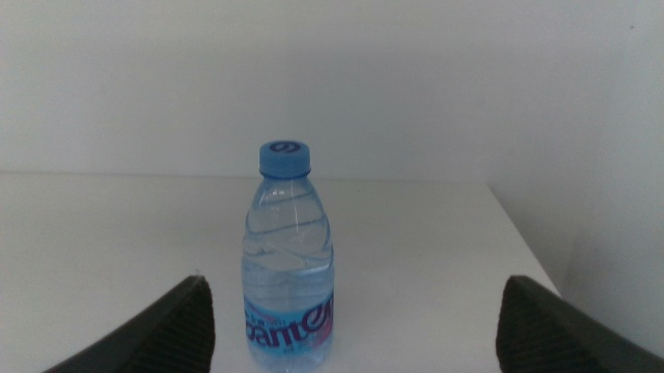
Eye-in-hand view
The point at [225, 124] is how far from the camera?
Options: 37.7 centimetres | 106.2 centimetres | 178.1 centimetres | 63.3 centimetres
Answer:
63.3 centimetres
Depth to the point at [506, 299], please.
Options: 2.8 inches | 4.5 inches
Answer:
4.5 inches
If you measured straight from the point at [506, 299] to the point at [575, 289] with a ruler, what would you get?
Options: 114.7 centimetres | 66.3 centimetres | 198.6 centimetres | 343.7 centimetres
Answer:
66.3 centimetres
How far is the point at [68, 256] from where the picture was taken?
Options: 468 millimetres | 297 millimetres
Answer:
468 millimetres
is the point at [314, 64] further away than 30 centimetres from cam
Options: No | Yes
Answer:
Yes
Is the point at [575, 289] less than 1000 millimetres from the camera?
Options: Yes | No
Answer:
Yes
